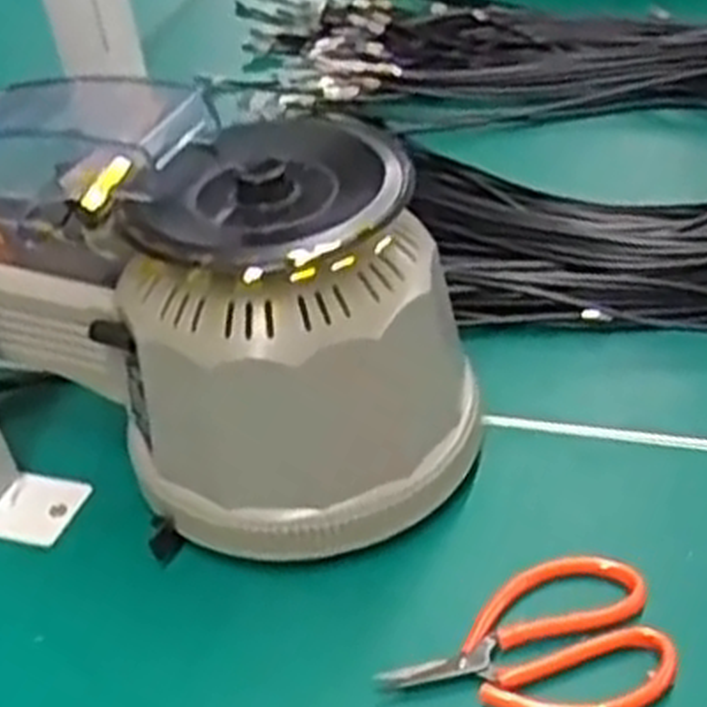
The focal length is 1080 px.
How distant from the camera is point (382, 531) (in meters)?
0.47

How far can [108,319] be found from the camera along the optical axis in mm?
477

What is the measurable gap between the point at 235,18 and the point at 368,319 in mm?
644

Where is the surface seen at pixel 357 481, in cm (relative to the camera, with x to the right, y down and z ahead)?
(0.2, 5.4, 45.7)

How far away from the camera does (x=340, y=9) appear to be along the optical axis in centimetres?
96.1

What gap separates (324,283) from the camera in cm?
42.6

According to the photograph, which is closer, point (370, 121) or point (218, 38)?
point (370, 121)

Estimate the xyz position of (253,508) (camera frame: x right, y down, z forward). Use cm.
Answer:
(-4.2, 6.5, 46.0)

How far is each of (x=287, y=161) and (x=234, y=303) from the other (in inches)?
3.16

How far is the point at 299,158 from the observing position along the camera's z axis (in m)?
0.47

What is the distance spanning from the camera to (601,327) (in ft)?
1.90

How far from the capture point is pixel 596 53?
32.86 inches

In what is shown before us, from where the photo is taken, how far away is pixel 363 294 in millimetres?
431

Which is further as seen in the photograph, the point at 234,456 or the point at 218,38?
the point at 218,38

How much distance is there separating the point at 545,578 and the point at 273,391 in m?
0.14

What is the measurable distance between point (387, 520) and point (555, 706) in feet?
0.37

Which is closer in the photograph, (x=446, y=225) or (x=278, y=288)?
(x=278, y=288)

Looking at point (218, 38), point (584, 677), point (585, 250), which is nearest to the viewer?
point (584, 677)

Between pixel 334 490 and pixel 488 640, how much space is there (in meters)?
0.09

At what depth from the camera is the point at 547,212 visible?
2.115ft

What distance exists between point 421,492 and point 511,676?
0.320 ft

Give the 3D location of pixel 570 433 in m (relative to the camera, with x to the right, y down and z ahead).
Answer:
(0.106, 0.039, 0.525)

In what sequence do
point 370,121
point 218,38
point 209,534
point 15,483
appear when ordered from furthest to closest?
point 218,38, point 370,121, point 15,483, point 209,534
